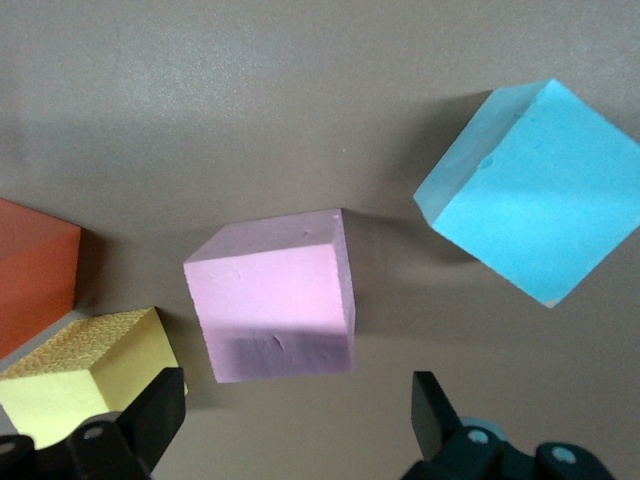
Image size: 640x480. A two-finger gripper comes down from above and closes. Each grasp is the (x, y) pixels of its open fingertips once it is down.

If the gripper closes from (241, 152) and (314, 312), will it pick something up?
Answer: No

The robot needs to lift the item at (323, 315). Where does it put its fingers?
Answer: [[191, 247], [364, 241]]

